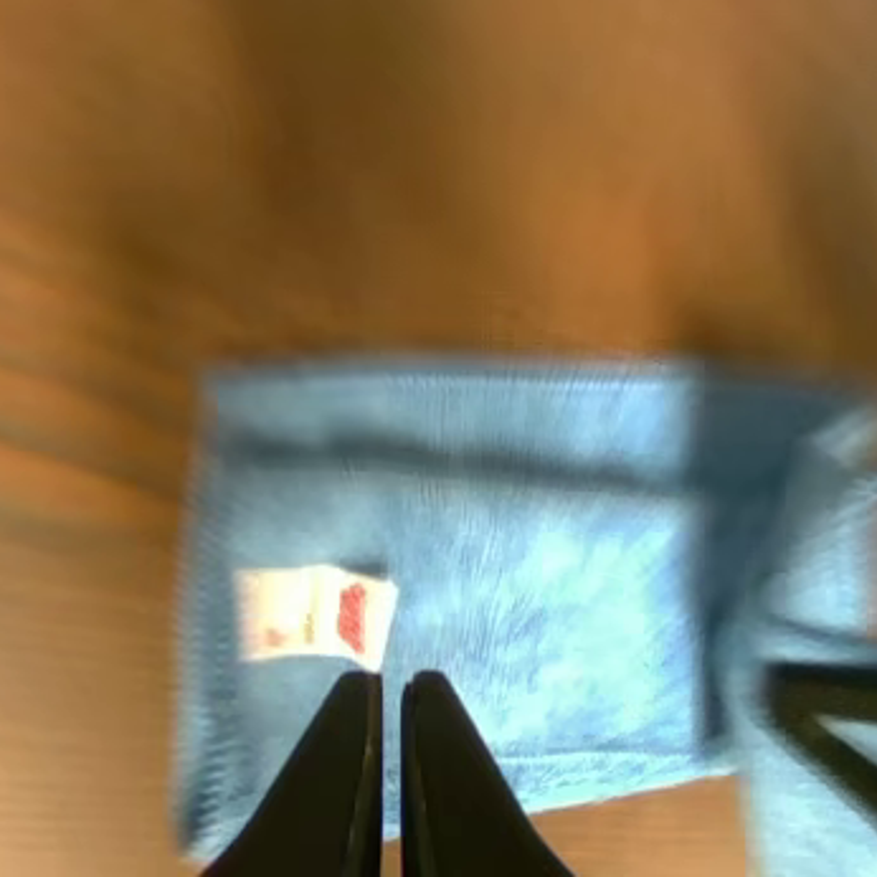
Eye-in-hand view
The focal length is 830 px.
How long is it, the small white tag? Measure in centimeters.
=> approx. 3.5 cm
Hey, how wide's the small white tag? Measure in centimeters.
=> approx. 1.9 cm
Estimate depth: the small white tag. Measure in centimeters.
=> approx. 18.6 cm
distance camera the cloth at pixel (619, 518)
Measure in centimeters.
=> approx. 22.2 cm
